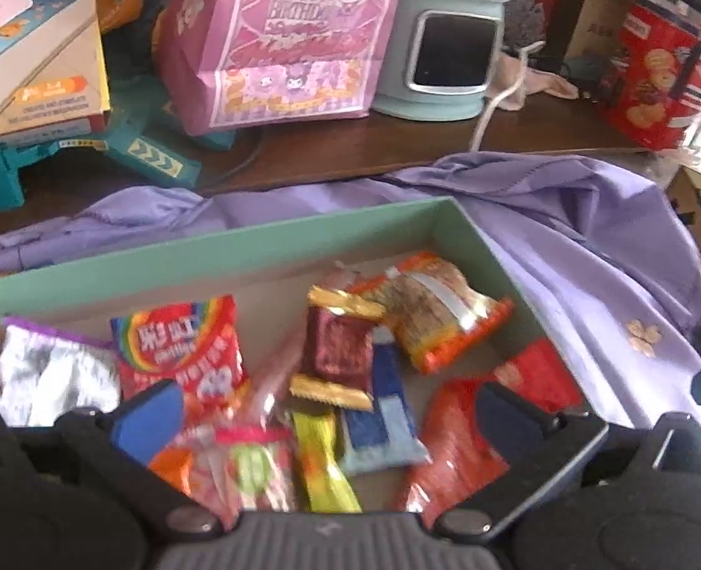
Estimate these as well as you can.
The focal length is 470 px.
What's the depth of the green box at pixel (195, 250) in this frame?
30 cm
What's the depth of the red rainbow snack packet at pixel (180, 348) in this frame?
28 cm
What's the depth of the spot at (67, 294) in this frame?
27 cm
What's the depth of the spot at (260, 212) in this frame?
39 cm
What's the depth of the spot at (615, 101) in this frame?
63 cm
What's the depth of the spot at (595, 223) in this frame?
46 cm
